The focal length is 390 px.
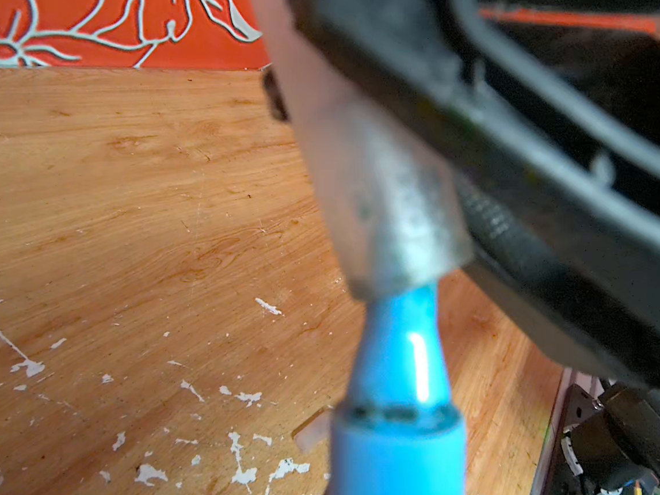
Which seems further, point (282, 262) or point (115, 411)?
point (282, 262)

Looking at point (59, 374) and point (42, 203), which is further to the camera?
point (42, 203)

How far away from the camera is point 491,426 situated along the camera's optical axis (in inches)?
14.92

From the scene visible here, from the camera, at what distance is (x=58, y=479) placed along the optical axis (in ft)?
0.83

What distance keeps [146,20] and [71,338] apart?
486 mm

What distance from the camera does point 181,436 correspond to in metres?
0.29

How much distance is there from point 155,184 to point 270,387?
255 millimetres

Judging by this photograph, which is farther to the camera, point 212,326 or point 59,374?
point 212,326

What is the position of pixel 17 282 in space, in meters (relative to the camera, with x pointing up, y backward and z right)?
(-0.025, -0.329, -0.233)

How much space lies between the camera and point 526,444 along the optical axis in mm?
378

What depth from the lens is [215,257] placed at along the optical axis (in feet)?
1.36

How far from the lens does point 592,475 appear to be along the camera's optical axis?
1.148 ft

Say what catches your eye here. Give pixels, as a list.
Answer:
- blue pen [396,488]
- cap [390,220]

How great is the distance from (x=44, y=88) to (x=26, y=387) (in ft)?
1.20

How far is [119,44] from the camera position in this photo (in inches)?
24.03

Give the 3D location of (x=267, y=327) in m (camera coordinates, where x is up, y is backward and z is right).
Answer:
(-0.071, -0.375, -0.055)

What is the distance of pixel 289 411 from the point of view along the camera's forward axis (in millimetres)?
325

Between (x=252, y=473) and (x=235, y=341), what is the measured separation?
0.344 feet
